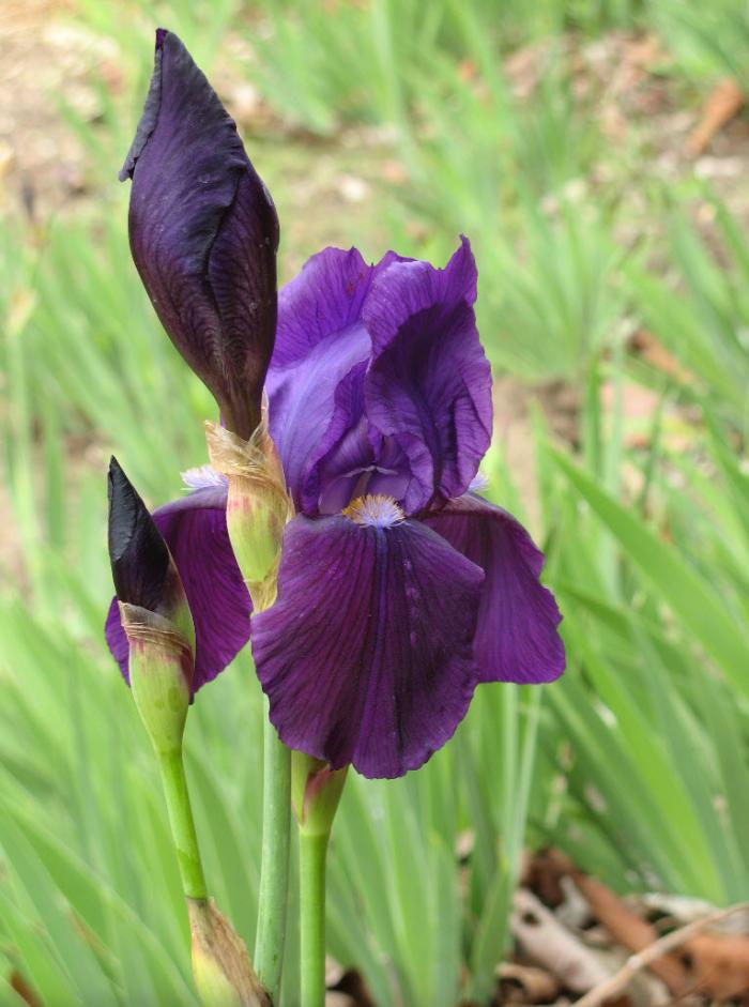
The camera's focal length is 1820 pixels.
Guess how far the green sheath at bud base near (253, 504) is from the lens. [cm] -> 40.1 cm, roughly.
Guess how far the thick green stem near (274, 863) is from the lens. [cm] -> 40.2 cm, roughly.
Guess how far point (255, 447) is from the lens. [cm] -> 40.8 cm, roughly.
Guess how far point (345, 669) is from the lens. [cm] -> 39.2 cm, roughly.
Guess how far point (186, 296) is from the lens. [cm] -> 39.8 cm, roughly.
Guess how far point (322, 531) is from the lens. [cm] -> 40.3 cm, roughly.
